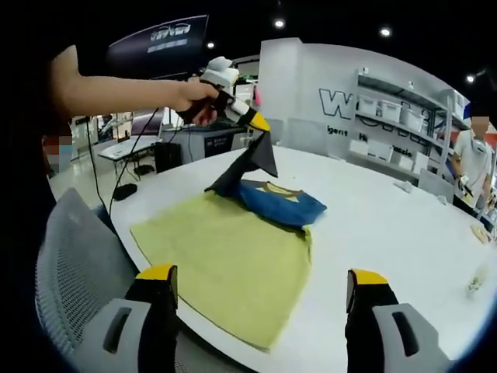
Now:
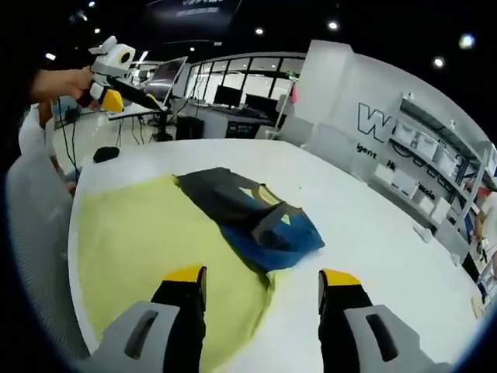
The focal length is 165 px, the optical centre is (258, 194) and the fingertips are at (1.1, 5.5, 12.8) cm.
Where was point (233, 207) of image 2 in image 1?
[258, 200]
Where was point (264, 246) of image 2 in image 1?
[290, 216]
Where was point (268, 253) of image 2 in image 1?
[295, 219]
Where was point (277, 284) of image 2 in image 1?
[310, 232]
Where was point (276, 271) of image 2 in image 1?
[306, 226]
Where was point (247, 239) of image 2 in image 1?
[277, 216]
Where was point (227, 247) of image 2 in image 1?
[267, 225]
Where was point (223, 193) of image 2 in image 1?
[246, 194]
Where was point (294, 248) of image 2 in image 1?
[309, 212]
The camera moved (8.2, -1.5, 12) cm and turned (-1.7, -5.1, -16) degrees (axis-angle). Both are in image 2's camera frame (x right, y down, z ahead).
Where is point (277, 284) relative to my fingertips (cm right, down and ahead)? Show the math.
Same point in image 1: (310, 232)
Lens distortion: too large to triangulate
Depth ~ 17.9 cm
Right of the camera ~ 2.4 cm
Down from the camera ~ 11.1 cm
From the fingertips = (right, down, depth) - fingertips = (2.4, 11.1, 17.9) - (1.1, 5.5, 12.8) = (1.3, 5.6, 5.1) cm
Would the fingertips close on that exact spot? no
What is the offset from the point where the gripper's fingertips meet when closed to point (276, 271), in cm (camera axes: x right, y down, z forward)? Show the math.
Same point in image 1: (306, 226)
Lens distortion: small
With the camera's turn undone = (306, 226) rotated by (1.7, 5.1, 16) degrees = (311, 236)
Disparity in x = 311 - 276 = 35 px
Pixels from centre = 311 - 258 = 53 px
Depth = (focal length * move right - pixels from centre * move ahead) / disparity = (165 * 8.2 - 53 * 12) / 35 = (1353 - 636) / 35 = 717 / 35 = 20.5 cm
Right of the camera ~ 2.5 cm
Down from the camera ~ 10.6 cm
From the fingertips = (right, down, depth) - fingertips = (2.5, 10.6, 20.5) - (1.1, 5.5, 12.8) = (1.4, 5.1, 7.7) cm
Would the fingertips close on that exact spot? no
